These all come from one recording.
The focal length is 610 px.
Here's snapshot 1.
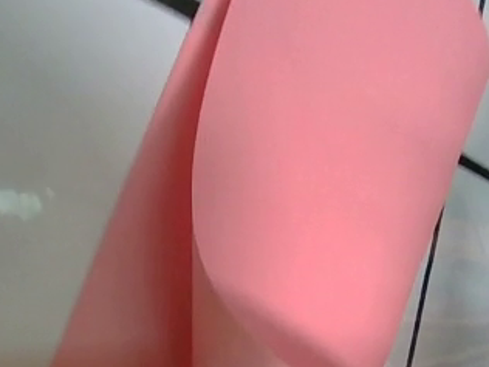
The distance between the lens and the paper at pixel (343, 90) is 12.8 centimetres.
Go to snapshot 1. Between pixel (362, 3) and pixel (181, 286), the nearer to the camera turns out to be pixel (181, 286).
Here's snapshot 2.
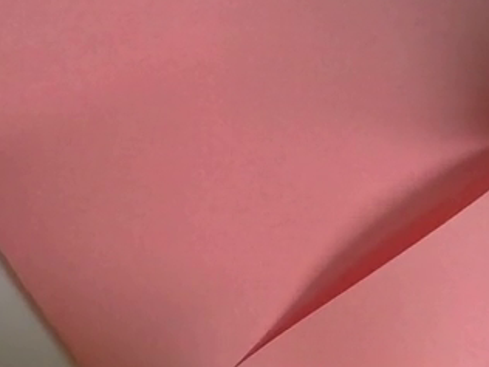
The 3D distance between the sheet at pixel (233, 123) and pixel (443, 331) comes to 6.1 centimetres.
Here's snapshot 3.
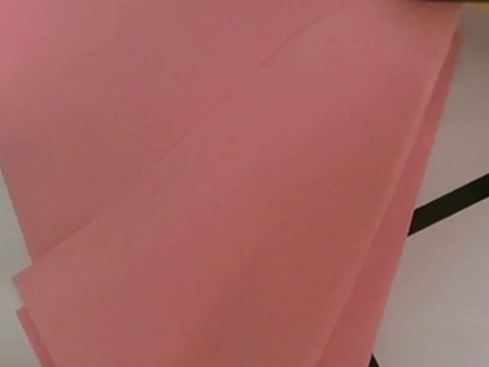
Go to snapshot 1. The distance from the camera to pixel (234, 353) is 11.0 centimetres.
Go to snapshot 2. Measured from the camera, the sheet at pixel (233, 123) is 10.1 centimetres away.
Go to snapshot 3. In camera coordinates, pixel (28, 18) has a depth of 13.1 centimetres.
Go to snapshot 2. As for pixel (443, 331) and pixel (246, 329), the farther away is pixel (443, 331).
